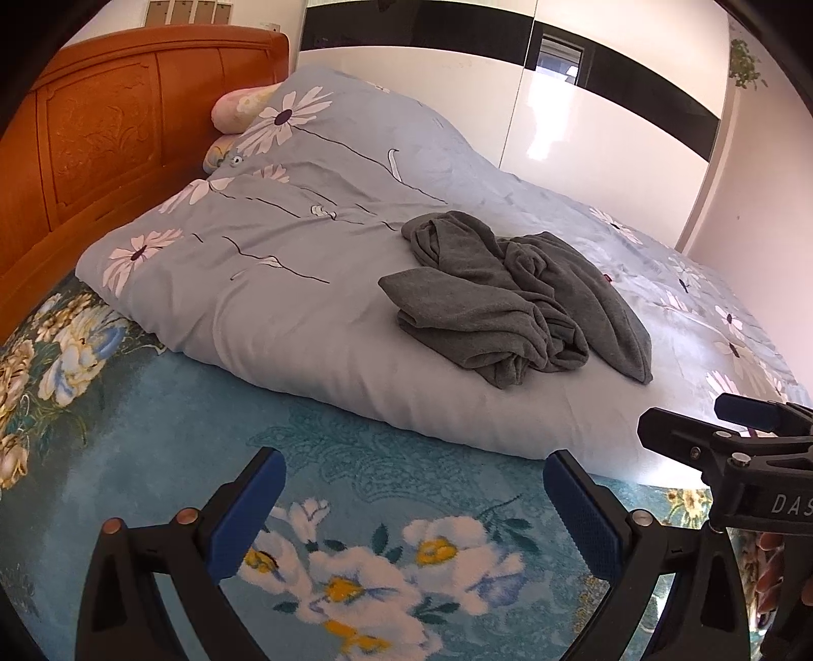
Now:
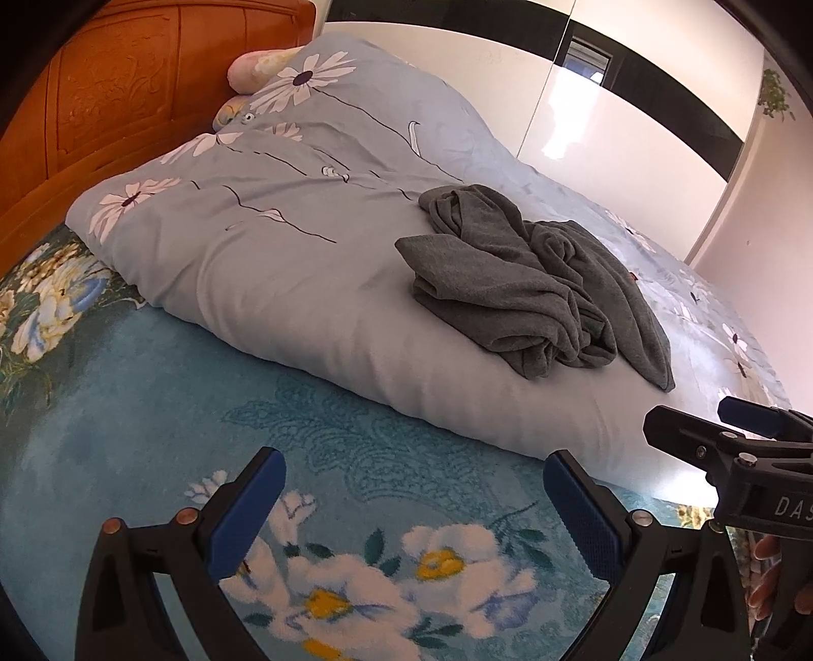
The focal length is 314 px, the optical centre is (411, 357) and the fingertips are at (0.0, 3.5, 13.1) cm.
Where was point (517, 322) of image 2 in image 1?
[485, 341]
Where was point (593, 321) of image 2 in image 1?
[564, 328]
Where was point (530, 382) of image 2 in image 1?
[503, 391]
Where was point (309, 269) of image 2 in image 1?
[307, 310]
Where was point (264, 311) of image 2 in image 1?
[271, 351]
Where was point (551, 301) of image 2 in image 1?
[515, 319]
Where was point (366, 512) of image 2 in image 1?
[372, 511]
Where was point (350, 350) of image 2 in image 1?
[346, 377]
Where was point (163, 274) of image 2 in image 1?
[181, 324]
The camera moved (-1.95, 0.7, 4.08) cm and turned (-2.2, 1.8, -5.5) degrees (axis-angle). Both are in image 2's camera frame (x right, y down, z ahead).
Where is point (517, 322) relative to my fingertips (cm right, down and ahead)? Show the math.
Same point in image 1: (485, 341)
Lens distortion: too large to triangulate
Depth ≈ 20.0 cm
Right of the camera ≈ 7.1 cm
Down from the camera ≈ -2.3 cm
From the fingertips = (right, down, depth) − fingertips = (7.1, -2.3, 20.0) − (0.0, 3.5, 13.1) = (7.1, -5.8, 6.9) cm
Would the fingertips close on that exact spot? no
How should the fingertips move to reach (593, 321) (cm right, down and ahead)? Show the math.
Same point in image 1: (564, 328)
Lens distortion: too large to triangulate
Depth ≈ 24.6 cm
Right of the camera ≈ 16.3 cm
Down from the camera ≈ -3.3 cm
From the fingertips = (right, down, depth) − fingertips = (16.3, -3.3, 24.6) − (0.0, 3.5, 13.1) = (16.3, -6.8, 11.5) cm
Would the fingertips close on that exact spot? no
